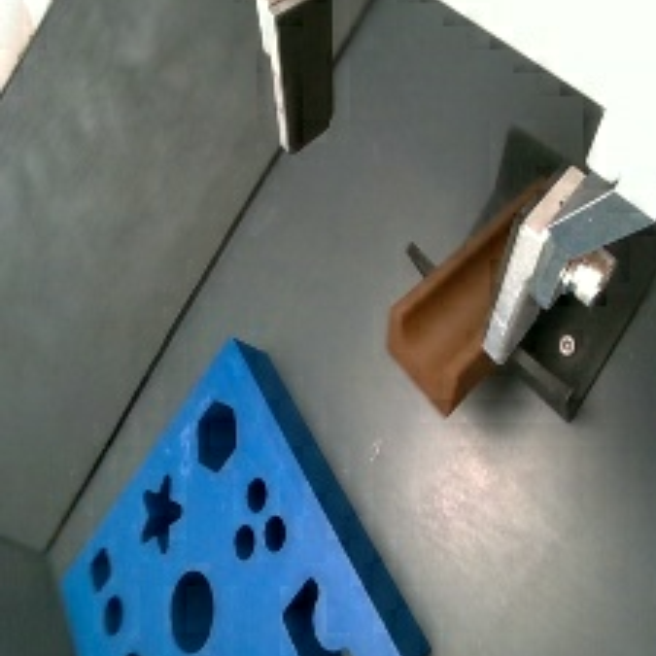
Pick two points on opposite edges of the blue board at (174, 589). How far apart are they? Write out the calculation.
Physical size ≈ 24.7 cm
Opposite edges: (76, 644), (343, 495)
Size in the image = √((343 - 76)² + (644 - 495)²) = 306 px
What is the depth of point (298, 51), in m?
0.147
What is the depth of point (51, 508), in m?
0.472
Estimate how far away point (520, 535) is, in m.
0.304
